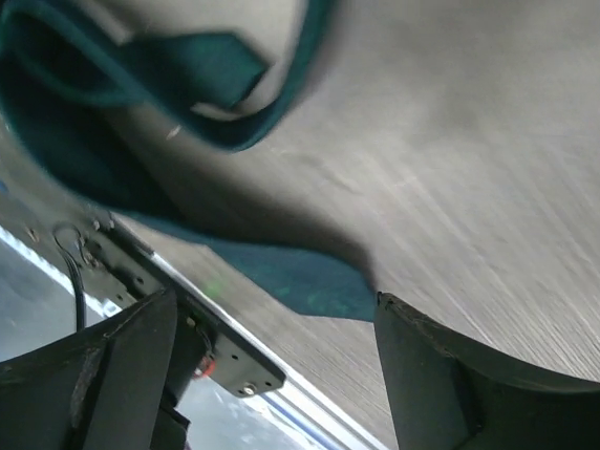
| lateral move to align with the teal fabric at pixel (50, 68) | left: 10 cm |
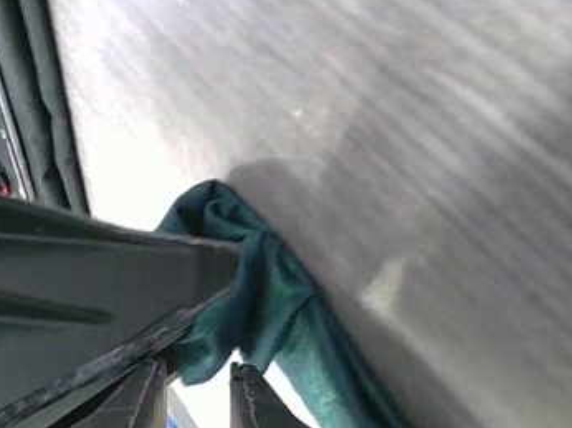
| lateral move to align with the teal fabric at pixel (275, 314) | right: 2 cm |
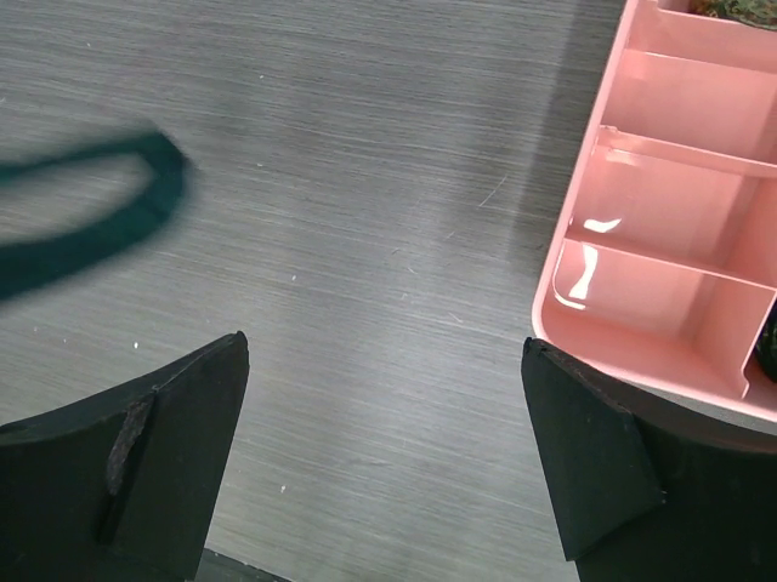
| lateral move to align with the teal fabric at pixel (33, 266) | left: 33 cm |
